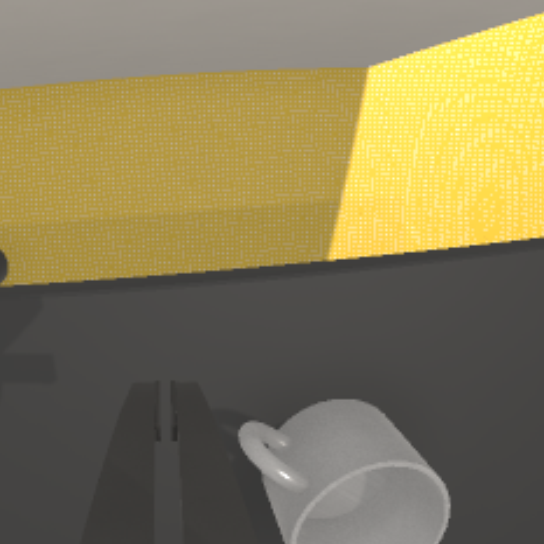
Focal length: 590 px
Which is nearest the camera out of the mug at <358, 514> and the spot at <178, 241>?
the mug at <358, 514>
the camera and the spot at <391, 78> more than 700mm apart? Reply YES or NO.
YES
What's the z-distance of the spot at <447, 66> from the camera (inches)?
48.6in
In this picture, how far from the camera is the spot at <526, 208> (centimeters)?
135.0cm
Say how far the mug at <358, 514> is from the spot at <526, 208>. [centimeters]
117.3cm
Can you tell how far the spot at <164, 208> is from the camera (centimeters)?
116.9cm
